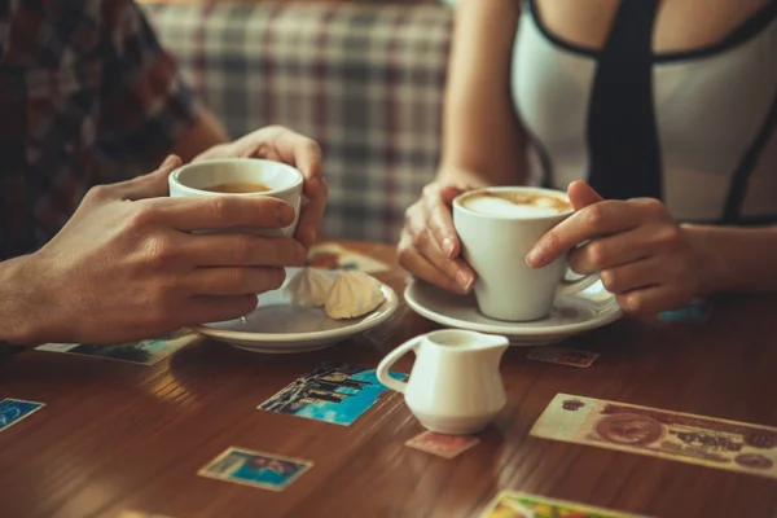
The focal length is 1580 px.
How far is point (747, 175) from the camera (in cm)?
142.4
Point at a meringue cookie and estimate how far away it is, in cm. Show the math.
Location: (354, 295)
Endpoints: (325, 307), (380, 285)
Size in the image = √((380 − 325)² + (307 − 285)²) = 59 px
Real size ≈ 4.1 cm
Distance = focal length × real size ÷ size in the image = 1580 × 4.1 ÷ 59 = 109.8 cm
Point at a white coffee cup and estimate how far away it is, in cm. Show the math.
Location: (510, 247)
Endpoints: (494, 188), (534, 319)
Size in the image = √((534 − 494)² + (319 − 188)²) = 137 px
Real size ≈ 9.4 cm
Distance = focal length × real size ÷ size in the image = 1580 × 9.4 ÷ 137 = 108.4 cm
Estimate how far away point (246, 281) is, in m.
1.046
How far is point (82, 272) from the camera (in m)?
1.029
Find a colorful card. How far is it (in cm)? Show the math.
Location: (128, 349)
Endpoints: (38, 350), (198, 338)
Size in the image = √((198 − 38)² + (350 − 338)²) = 160 px
Real size ≈ 11.1 cm
Distance = focal length × real size ÷ size in the image = 1580 × 11.1 ÷ 160 = 109.6 cm
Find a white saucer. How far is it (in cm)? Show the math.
Location: (519, 333)
Endpoints: (408, 304), (618, 317)
Size in the image = √((618 − 408)² + (317 − 304)²) = 210 px
Real size ≈ 15.0 cm
Distance = focal length × real size ÷ size in the image = 1580 × 15.0 ÷ 210 = 112.9 cm
